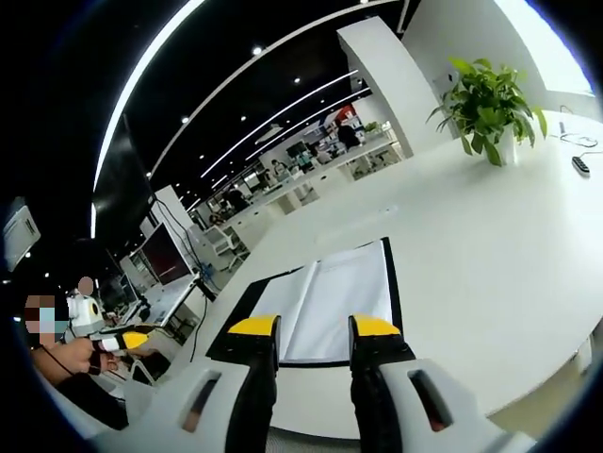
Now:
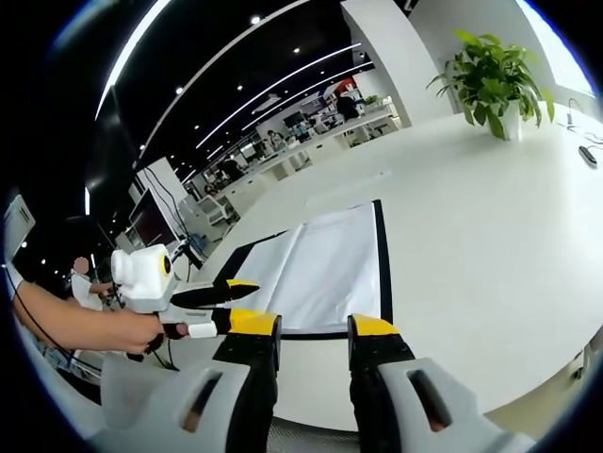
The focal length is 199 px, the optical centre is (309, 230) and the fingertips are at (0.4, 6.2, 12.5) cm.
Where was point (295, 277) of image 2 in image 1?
[315, 314]
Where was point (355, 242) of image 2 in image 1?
[368, 279]
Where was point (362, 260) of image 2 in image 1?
[375, 296]
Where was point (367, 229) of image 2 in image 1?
[378, 266]
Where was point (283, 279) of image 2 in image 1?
[303, 315]
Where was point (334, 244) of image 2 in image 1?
[349, 282]
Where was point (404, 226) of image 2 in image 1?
[413, 259]
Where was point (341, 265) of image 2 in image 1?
[356, 301]
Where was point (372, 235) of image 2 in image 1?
[383, 271]
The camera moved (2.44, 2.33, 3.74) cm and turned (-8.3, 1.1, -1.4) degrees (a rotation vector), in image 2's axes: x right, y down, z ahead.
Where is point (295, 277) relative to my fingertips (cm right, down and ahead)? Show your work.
In image 1: (315, 314)
Lens distortion: too large to triangulate
Depth ≈ 34.4 cm
Right of the camera ≈ -2.5 cm
Down from the camera ≈ 8.3 cm
From the fingertips = (right, down, depth) - fingertips = (-2.5, 8.3, 34.4) - (0.4, 6.2, 12.5) = (-2.9, 2.1, 21.9) cm
Between the fingers? no
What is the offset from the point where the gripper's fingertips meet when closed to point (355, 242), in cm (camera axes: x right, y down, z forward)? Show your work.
In image 1: (368, 279)
Lens distortion: small
Corrected for the turn = (368, 279) rotated by (8.3, -1.1, 1.4) degrees = (362, 250)
Parallax in y = 250 - 242 = 8 px, too small to triangulate
Depth ≈ 34.5 cm
Right of the camera = (x - centre x) × depth / focal length = (355 - 309) × 34.5 / 199 = 8.0 cm
Down from the camera = (y - centre y) × depth / focal length = (242 - 230) × 34.5 / 199 = 2.1 cm
From the fingertips = (right, down, depth) - fingertips = (8.0, 2.1, 34.5) - (0.4, 6.2, 12.5) = (7.6, -4.1, 22.0) cm
Between the fingers? no
